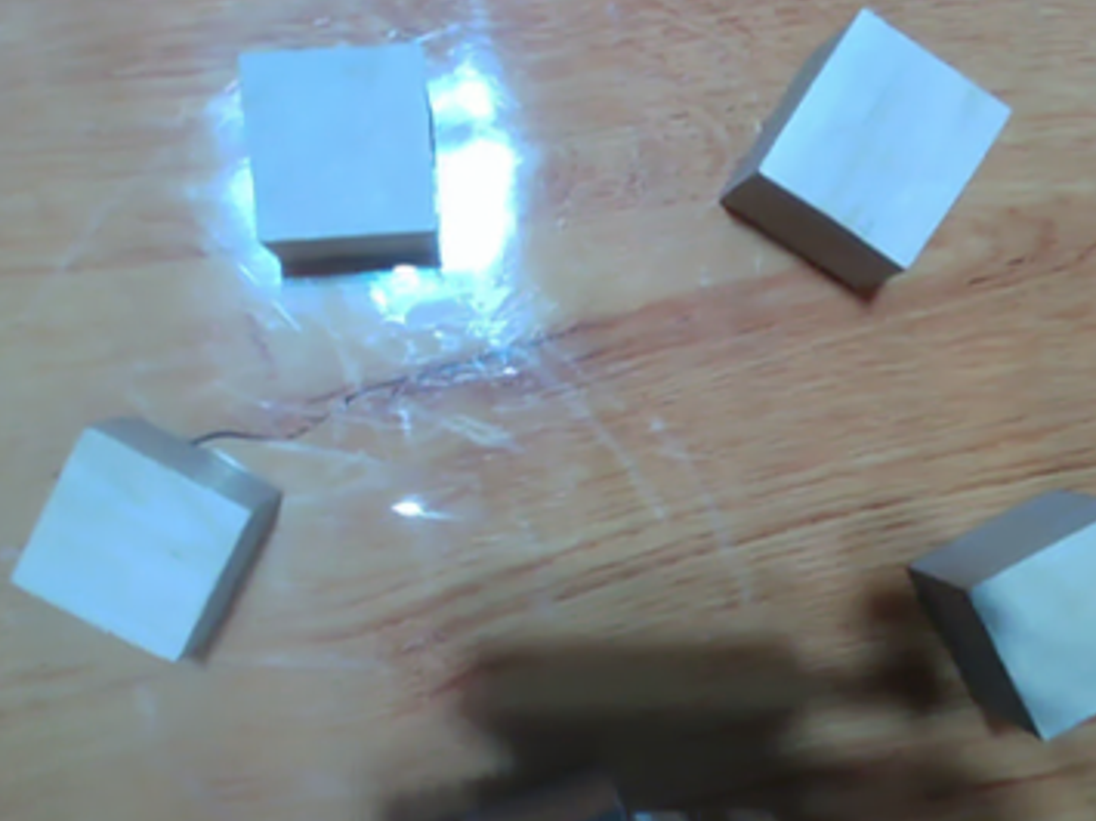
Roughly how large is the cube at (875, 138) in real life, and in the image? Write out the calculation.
Actual span ≈ 6.3 cm
Edges: (799, 253), (931, 55)
Apparent span = √((931 − 799)² + (253 − 55)²) = 238 px
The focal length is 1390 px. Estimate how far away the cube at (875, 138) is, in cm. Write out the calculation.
Depth = focal length × actual span / apparent span = 1390 × 6.3 / 238 = 36.8 cm
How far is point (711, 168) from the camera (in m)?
0.418
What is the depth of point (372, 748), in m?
0.433
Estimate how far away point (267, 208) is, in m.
0.367
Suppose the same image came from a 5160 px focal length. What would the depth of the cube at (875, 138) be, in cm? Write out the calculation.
Depth = focal length × actual span / apparent span = 5160 × 6.3 / 238 = 136.6 cm
